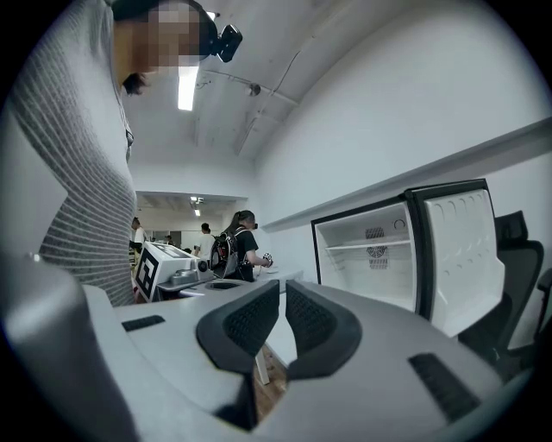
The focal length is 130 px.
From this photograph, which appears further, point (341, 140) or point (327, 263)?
point (341, 140)

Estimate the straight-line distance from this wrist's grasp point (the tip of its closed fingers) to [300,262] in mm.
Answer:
1691

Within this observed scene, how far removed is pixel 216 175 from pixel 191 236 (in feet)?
11.824

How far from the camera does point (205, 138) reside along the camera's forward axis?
212.5 centimetres

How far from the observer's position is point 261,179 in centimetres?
248.1

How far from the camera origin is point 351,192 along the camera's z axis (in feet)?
3.388

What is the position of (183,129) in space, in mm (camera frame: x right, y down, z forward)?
(-1739, -1645, 1821)

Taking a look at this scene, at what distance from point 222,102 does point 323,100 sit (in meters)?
1.455

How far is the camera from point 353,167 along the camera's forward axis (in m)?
1.007

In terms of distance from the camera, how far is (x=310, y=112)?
53.83 inches

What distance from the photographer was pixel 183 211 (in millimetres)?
4607

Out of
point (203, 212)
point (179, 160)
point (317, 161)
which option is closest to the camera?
point (317, 161)

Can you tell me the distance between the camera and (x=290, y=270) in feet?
5.337

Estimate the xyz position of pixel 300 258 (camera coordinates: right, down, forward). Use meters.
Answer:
(0.309, 0.528, 1.681)

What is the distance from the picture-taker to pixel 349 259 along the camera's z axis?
638mm

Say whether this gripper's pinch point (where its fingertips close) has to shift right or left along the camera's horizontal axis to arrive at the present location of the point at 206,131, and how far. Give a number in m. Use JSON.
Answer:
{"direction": "left", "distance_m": 1.298}

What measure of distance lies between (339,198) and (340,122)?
2.586ft

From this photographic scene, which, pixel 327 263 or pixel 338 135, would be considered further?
pixel 338 135

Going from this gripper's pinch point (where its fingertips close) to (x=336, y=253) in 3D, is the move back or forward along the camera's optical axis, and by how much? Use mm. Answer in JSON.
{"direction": "forward", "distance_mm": 519}

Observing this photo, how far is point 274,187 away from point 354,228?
5.313 ft

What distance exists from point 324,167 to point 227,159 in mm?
2097

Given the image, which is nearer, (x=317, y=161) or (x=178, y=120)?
(x=317, y=161)

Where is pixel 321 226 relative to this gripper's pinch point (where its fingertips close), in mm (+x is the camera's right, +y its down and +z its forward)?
(211, -17, 481)

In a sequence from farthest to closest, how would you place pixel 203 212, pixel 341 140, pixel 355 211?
pixel 203 212 → pixel 341 140 → pixel 355 211

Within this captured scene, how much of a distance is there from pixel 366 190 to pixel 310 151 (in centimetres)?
80.4

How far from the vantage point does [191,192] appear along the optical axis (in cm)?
202.5

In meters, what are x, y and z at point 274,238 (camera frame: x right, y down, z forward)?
(-0.047, 0.345, 2.254)
